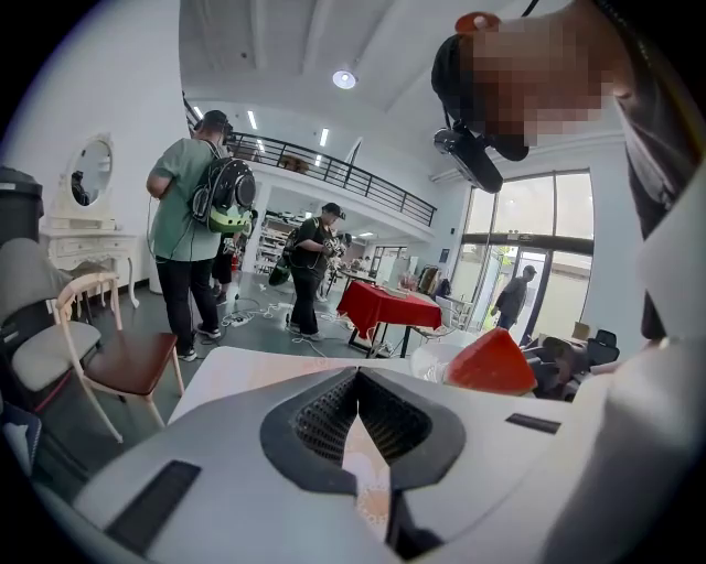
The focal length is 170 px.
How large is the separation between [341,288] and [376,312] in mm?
3224

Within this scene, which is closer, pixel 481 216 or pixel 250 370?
pixel 250 370

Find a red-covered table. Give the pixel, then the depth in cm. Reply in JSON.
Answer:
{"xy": [386, 304], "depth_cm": 130.0}

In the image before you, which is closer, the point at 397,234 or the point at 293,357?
the point at 293,357

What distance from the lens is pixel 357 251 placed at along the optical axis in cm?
594.7

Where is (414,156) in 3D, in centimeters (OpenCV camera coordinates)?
(199.6, -433.3, 460.4)

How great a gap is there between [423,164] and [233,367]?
6.815m

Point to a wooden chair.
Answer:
[120,358]

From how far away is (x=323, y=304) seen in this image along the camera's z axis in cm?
316.8

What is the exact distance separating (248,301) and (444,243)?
5338 mm

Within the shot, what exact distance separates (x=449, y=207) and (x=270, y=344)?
6.037 m

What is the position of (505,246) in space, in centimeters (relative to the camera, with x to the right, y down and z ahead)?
(381.3, -98.8, 329.1)

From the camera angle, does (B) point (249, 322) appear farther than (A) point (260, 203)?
No

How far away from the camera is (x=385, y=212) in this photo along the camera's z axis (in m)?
4.688

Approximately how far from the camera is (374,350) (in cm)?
183.9

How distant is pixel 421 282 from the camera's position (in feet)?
16.098

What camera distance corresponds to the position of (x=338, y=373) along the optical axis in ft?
0.309

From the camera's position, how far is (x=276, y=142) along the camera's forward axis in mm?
3546

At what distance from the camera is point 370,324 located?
50.05 inches

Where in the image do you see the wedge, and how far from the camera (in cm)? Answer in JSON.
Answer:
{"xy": [490, 362], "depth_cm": 12.0}
